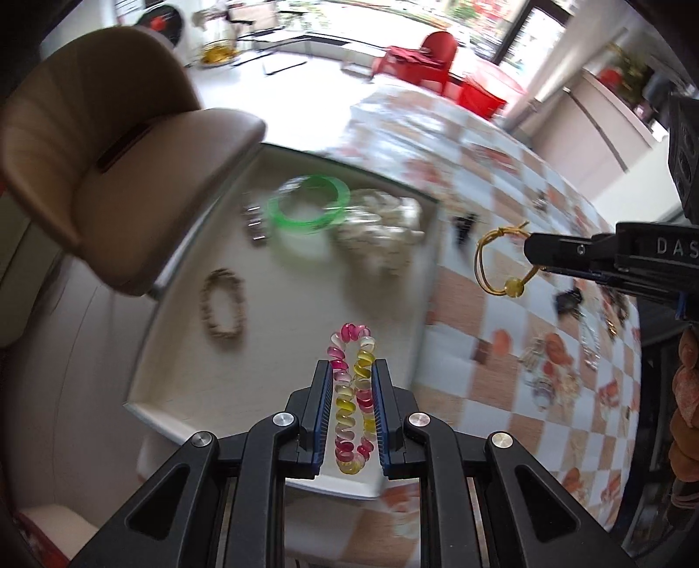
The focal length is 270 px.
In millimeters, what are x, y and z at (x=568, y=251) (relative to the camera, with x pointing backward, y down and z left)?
(-109, -25, -116)

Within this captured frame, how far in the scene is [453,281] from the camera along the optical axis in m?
0.28

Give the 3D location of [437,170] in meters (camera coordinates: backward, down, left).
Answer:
(-0.337, -0.182, -0.120)

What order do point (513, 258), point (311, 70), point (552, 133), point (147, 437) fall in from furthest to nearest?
point (311, 70) > point (552, 133) > point (513, 258) > point (147, 437)

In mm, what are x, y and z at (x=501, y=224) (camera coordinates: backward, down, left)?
(-327, -104, -209)

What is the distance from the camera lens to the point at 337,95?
4.149ft

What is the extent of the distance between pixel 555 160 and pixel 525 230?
1.36 m

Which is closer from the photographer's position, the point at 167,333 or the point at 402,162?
the point at 167,333

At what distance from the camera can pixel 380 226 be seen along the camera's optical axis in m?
0.23

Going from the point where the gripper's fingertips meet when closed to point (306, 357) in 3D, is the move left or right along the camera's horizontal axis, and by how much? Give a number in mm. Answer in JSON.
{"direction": "left", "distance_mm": 38}

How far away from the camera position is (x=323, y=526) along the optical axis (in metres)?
0.17

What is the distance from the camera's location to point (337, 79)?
4.411 feet

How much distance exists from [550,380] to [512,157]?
0.40 meters

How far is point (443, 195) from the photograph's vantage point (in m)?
0.32

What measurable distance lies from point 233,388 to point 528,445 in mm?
317

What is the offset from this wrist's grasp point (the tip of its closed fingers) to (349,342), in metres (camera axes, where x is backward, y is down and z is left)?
(-0.003, -0.013, 0.001)

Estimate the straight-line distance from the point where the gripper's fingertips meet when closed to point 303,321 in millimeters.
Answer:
106

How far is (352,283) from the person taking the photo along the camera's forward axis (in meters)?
0.25

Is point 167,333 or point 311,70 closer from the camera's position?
point 167,333

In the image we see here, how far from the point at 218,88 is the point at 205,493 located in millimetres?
1951

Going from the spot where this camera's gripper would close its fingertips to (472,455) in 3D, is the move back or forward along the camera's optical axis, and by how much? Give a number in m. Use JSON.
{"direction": "back", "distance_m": 0.066}

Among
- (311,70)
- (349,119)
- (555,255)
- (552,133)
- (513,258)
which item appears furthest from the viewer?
(311,70)

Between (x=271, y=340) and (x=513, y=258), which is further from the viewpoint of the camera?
(x=513, y=258)

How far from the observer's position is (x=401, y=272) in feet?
0.83

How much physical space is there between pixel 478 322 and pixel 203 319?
0.888ft

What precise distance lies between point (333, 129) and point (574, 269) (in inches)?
13.60

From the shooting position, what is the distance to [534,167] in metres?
0.41
